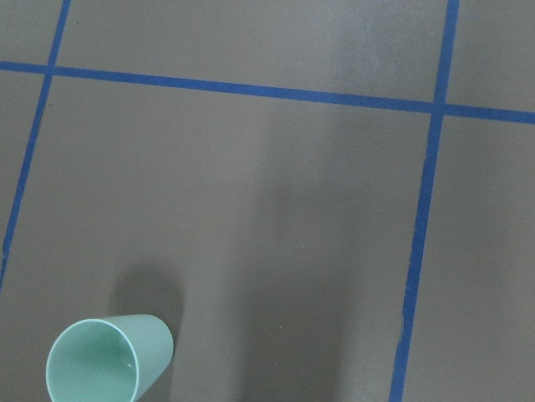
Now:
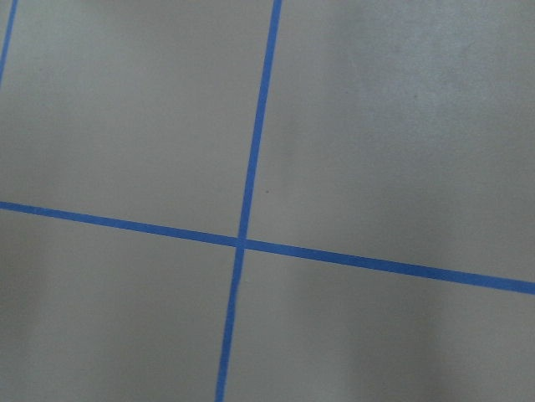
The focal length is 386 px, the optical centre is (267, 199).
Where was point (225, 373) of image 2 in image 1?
[26, 191]
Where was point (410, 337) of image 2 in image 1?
[188, 143]
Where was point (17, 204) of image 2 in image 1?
out of view
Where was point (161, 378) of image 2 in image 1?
out of view
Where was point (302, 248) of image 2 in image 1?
[103, 71]
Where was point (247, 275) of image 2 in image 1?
[52, 99]
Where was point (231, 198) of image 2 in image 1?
[44, 29]
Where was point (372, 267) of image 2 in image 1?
[161, 84]
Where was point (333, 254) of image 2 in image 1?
[129, 75]
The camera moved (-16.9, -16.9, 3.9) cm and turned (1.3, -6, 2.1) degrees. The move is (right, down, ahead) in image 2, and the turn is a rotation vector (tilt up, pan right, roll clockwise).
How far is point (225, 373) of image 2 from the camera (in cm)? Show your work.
Match in image 1: (26, 191)
Lens distortion: small
Without the rotation = (26, 191) rotated by (-1.3, 6, -2.1) degrees = (79, 208)
Disparity in y = 208 − 373 = -165 px
Pixels from centre = 208 − 199 = 9 px
Depth = (focal length × move down − pixels from centre × move ahead) ÷ disparity = (386 × (-16.9) − 9 × 3.9) ÷ (-165) = (-6523.4 − 35.1) ÷ (-165) = -6558.5 ÷ (-165) = 39.7 cm
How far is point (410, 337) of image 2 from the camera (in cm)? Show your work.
Match in image 1: (188, 143)
Lens distortion: small
Without the rotation = (188, 143) rotated by (-1.3, 6, -2.1) degrees = (228, 155)
Disparity in x = 228 − 410 = -182 px
Pixels from centre = 228 − 267 = -39 px
Depth = (focal length × move right − pixels from centre × move ahead) ÷ disparity = (386 × (-16.9) − (-39) × 3.9) ÷ (-182) = (-6523.4 − (-152.1)) ÷ (-182) = -6371.3 ÷ (-182) = 35.0 cm
